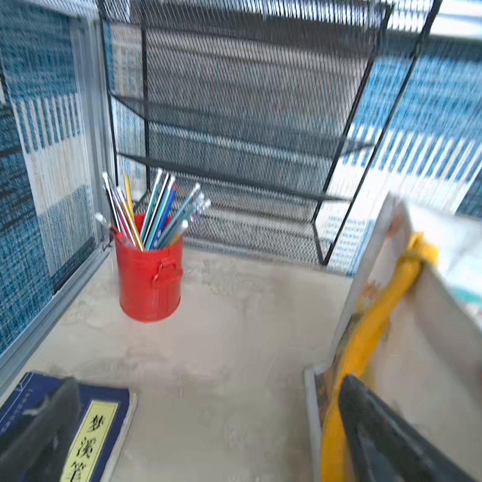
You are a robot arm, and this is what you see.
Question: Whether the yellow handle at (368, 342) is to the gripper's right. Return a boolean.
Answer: true

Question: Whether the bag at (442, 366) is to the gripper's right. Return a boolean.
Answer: true

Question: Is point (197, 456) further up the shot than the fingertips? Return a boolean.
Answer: false

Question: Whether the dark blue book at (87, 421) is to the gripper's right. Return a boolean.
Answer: false

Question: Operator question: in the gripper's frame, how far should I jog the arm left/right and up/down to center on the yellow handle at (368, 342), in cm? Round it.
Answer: right: 10; down: 5

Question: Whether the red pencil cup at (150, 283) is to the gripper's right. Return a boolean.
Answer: false

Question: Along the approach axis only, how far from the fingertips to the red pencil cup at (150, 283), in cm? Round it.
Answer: 23

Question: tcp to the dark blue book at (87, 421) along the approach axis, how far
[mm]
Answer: 96

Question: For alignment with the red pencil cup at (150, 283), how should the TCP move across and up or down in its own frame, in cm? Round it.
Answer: left: 8; down: 13

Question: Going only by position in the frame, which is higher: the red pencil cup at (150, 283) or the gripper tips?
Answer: the red pencil cup at (150, 283)

